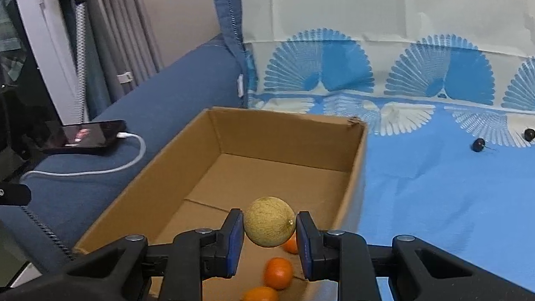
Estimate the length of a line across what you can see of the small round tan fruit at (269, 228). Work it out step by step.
Real span ~ 2.2 cm
Edge pixels: (269, 196), (269, 247)
Span in pixels = 247 - 196 = 51 px
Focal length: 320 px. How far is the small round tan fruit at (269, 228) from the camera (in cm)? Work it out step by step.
Distance from the camera = focal length * real span / span in pixels = 320 * 2.2 / 51 = 13.8 cm
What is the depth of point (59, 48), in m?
0.968
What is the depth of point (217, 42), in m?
0.842
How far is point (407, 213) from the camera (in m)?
0.458
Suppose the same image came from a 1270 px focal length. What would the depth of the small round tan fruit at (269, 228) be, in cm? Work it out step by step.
Distance from the camera = focal length * real span / span in pixels = 1270 * 2.2 / 51 = 54.8 cm
